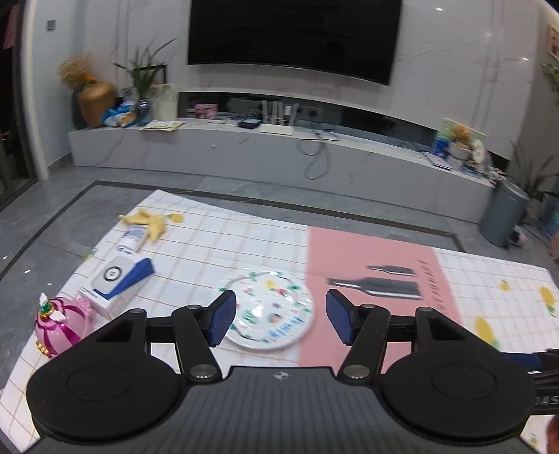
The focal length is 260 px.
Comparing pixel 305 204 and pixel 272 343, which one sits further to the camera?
pixel 305 204

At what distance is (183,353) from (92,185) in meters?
1.785

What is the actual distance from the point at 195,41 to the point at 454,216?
6.320 ft

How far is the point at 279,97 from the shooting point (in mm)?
1403

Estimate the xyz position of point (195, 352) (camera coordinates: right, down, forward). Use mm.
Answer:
(-25, 35, 67)

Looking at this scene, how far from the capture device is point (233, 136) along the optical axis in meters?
1.339

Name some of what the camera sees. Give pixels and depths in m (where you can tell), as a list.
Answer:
- grey bin (503,217): 1.146 m
- pink round toy (63,324)
- tube (132,238): 0.407 m
- TV bench (279,153): 1.358 m
- pink placemat (364,298)
- banana peel (149,221): 0.453 m

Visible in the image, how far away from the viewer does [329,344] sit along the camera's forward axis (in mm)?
321

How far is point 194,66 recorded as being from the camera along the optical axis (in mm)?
1326

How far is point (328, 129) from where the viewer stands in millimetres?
1475

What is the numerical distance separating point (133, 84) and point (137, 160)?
1.895 feet

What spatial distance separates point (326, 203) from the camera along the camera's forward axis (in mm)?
1377

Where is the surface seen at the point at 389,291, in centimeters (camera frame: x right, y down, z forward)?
(18.3, 9.8, 40.2)

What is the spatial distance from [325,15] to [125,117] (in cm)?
136.8

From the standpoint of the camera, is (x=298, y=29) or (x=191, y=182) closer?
(x=298, y=29)

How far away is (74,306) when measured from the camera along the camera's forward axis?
25.4 centimetres

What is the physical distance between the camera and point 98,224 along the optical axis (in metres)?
1.068

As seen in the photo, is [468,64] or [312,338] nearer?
[312,338]
